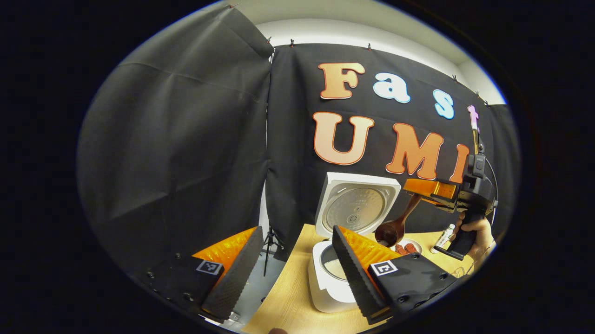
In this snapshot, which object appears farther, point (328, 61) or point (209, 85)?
point (328, 61)

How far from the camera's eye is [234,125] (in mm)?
574

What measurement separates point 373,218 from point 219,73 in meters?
0.823

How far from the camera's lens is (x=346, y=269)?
3.47 inches

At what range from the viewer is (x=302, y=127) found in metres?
0.852

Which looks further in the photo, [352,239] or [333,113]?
[333,113]

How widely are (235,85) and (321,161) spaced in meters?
0.627

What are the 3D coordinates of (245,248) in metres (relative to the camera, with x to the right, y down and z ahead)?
(-0.043, 0.075, 0.101)

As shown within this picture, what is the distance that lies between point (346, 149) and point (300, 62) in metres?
0.711

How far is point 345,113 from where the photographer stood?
0.723m

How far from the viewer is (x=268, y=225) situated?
1040 mm

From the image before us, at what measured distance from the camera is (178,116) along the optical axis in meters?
0.300

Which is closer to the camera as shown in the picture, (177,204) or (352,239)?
(352,239)

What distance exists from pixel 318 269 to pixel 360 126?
73.5cm

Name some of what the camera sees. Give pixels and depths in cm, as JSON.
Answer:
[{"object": "open white rice cooker", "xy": [330, 279], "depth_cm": 27.2}]

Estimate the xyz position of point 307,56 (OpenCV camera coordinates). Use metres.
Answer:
(0.065, -0.835, 0.712)

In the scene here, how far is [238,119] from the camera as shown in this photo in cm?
59.2

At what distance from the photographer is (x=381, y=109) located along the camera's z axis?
0.651m
